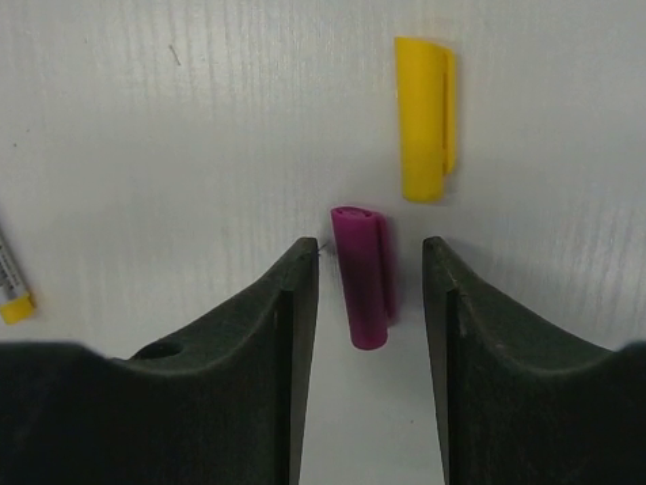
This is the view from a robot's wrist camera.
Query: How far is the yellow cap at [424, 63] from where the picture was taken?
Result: about 128 mm
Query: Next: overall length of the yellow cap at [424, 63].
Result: about 40 mm
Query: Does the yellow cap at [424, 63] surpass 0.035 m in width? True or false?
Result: false
